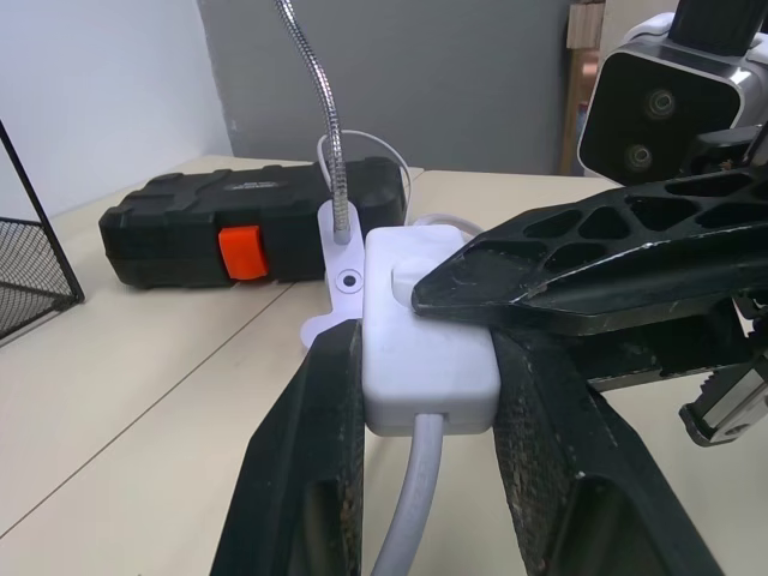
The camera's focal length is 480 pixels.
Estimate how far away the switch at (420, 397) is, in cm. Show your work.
Actual size ≈ 2.2 cm
Edges: (365, 400), (498, 393)
Size in the image = √((498 - 365)² + (400 - 393)²) = 133 px
Distance = focal length × actual size / size in the image = 480 × 2.2 / 133 = 7.9 cm
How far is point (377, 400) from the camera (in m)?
0.080
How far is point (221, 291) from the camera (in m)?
0.380
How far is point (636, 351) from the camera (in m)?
0.104
